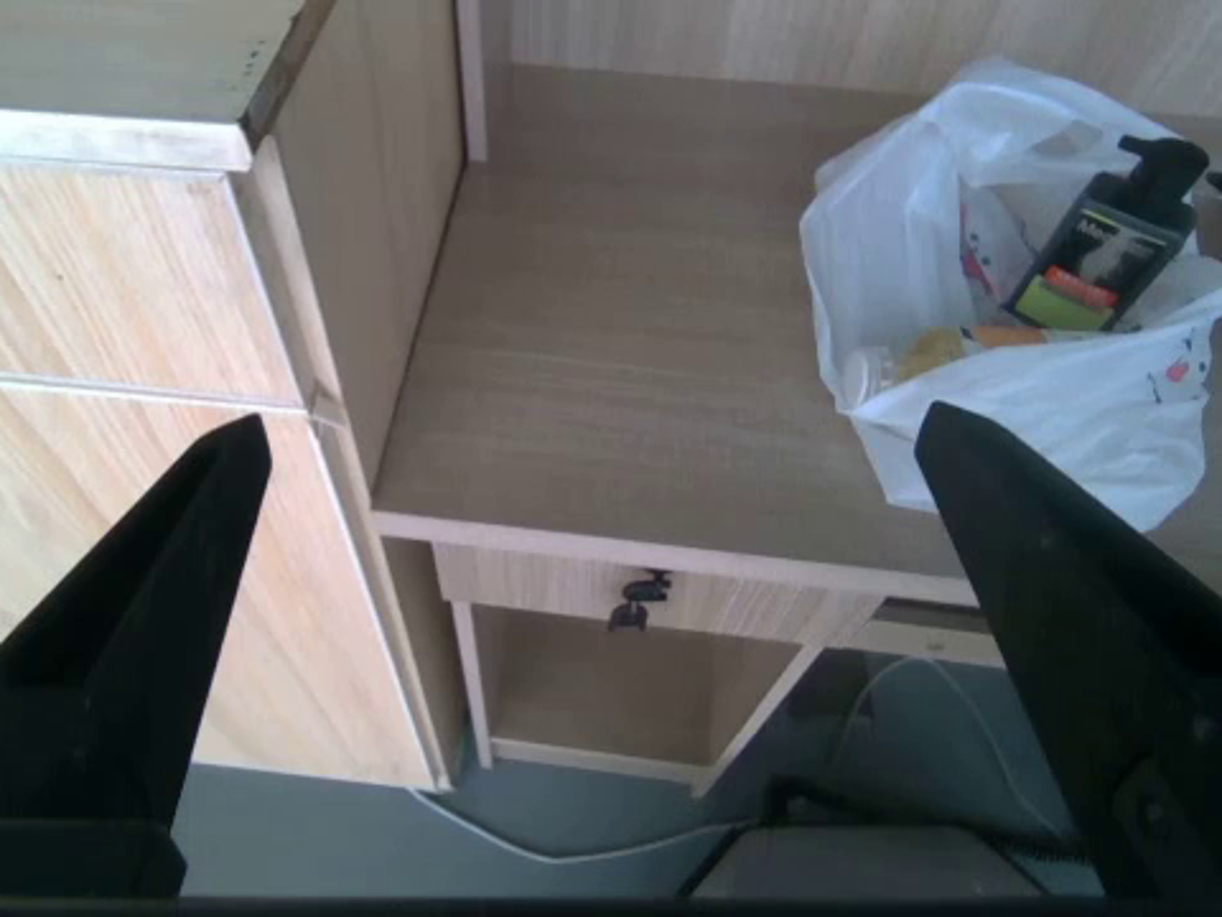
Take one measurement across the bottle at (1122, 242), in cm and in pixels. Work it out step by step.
Real size ≈ 6.2 cm
Opposite edges: (1072, 206), (1160, 270)
Size in the image = √((1160 − 1072)² + (270 − 206)²) = 109 px
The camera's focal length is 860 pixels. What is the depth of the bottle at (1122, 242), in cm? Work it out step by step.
Depth = focal length × real size ÷ size in the image = 860 × 6.2 ÷ 109 = 48.9 cm
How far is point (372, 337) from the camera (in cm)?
45.3
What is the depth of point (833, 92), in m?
0.712
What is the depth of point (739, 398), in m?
0.530
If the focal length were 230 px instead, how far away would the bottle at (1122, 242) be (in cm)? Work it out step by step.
Depth = focal length × real size ÷ size in the image = 230 × 6.2 ÷ 109 = 13.1 cm
